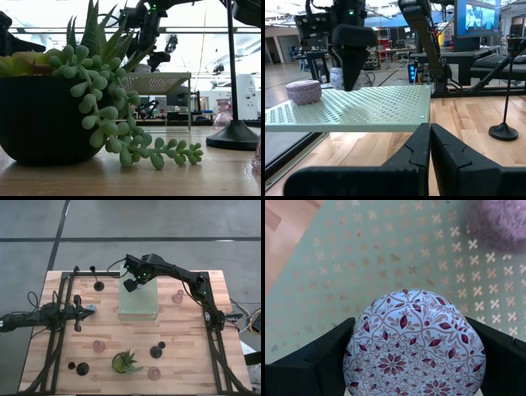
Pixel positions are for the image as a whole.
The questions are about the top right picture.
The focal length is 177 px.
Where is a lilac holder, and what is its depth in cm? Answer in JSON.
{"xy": [304, 92], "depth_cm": 37.7}
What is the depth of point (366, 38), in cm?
29.3
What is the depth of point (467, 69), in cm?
101.3
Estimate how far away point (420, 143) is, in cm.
7.6
